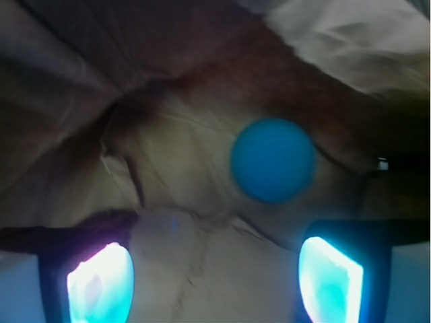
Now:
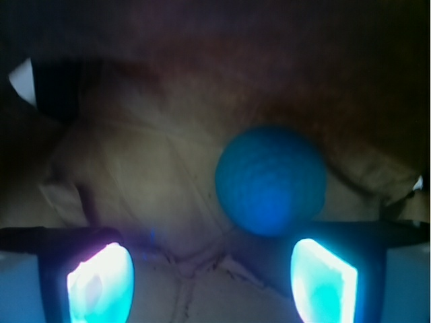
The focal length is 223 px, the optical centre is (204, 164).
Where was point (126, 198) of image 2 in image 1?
[157, 171]
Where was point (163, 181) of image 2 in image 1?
[186, 158]
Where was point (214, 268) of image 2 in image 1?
[225, 226]
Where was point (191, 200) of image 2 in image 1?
[208, 173]
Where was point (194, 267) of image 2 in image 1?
[210, 224]
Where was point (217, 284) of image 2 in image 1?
[227, 237]
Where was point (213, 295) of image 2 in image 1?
[224, 245]
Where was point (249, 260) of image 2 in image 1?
[252, 220]
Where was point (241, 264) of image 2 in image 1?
[246, 222]
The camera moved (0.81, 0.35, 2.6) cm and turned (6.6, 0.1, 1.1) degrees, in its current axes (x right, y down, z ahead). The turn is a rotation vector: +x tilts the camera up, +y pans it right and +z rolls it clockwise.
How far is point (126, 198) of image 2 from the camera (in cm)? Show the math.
Same point in image 1: (157, 171)
Lens distortion: small
Corrected for the turn = (157, 171) rotated by (-6.6, -0.1, -1.1) degrees = (156, 198)
Parallax in x = 156 - 126 = 30 px
Pixels from centre = 156 - 204 = -48 px
Depth = (focal length · move right - pixels from centre · move ahead) / parallax = (223 · 0.81 - (-48) · 2.6) / 30 = (180.63 - (-124.8)) / 30 = 305.43 / 30 = 10.2 cm
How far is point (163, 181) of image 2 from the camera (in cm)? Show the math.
Same point in image 1: (186, 158)
Lens distortion: small
Corrected for the turn = (186, 158) rotated by (-6.6, -0.1, -1.1) degrees = (186, 184)
Parallax in x = 186 - 163 = 23 px
Pixels from centre = 186 - 204 = -18 px
Depth = (focal length · move right - pixels from centre · move ahead) / parallax = (223 · 0.81 - (-18) · 2.6) / 23 = (180.63 - (-46.8)) / 23 = 227.43 / 23 = 9.9 cm
